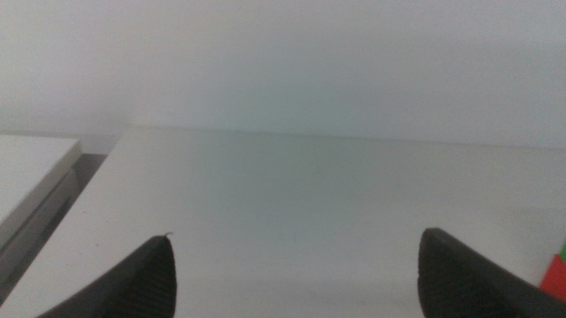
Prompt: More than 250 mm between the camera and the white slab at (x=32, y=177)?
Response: yes

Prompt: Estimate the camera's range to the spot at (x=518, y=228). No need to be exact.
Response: about 463 mm

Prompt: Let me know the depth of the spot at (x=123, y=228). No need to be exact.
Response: about 412 mm

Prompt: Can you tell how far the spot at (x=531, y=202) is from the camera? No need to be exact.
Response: about 515 mm

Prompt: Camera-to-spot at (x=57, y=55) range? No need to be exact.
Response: about 576 mm

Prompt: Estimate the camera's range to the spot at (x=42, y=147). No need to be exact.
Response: about 540 mm

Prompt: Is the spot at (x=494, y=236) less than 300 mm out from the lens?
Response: no

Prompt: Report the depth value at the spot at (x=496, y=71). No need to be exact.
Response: about 603 mm

